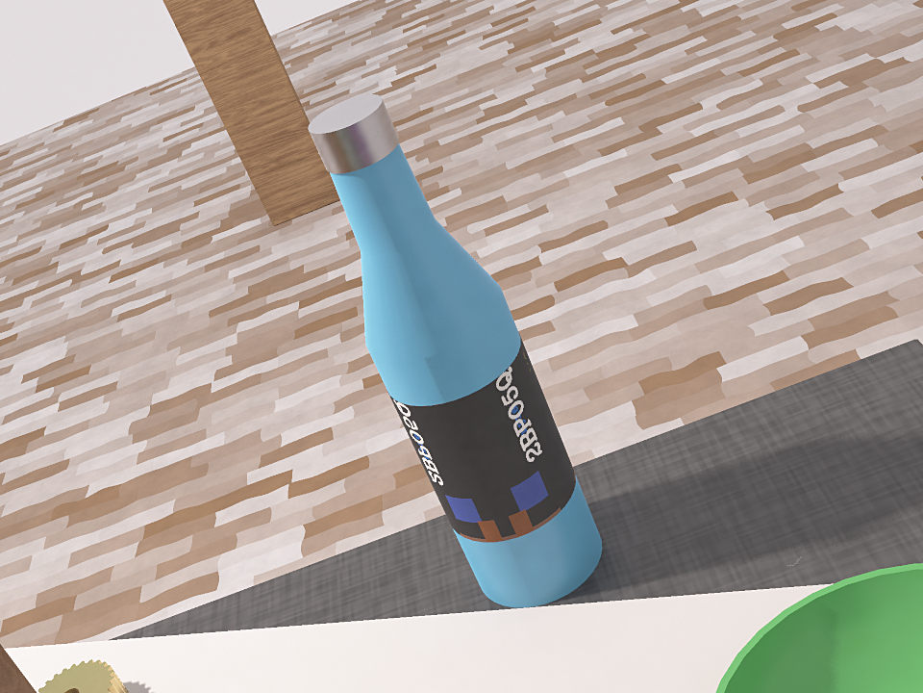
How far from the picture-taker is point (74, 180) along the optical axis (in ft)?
13.609

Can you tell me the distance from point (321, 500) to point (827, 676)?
1.732 m

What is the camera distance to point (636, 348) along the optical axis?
7.195 ft

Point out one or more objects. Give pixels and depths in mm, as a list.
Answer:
- bottle (458,372): 511 mm

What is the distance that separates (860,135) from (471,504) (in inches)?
86.09

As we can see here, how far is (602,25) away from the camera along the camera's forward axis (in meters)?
3.586

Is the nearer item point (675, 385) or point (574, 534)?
point (574, 534)

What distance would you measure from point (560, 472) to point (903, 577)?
15.0 cm

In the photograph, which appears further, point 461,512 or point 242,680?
point 242,680

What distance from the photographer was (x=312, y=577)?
64.8 cm

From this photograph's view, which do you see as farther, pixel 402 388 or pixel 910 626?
pixel 402 388

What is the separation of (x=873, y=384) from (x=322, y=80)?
142.97 inches

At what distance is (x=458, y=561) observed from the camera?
618 mm

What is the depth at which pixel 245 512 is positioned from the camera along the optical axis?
220.4cm

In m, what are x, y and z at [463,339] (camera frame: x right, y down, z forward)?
(0.001, -0.003, 0.506)

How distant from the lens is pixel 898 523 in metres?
0.538

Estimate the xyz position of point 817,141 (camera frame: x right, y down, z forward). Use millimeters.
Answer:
(707, -407, 2578)

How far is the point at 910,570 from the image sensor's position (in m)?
0.463
